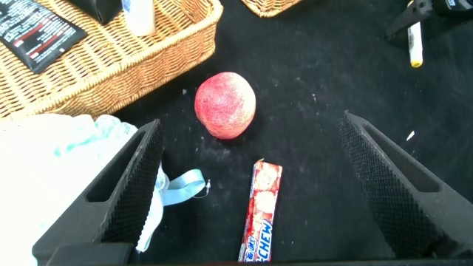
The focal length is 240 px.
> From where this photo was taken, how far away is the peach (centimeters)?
23.3 cm
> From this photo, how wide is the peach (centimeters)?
6.4 cm
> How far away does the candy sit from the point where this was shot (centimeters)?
24.3 cm
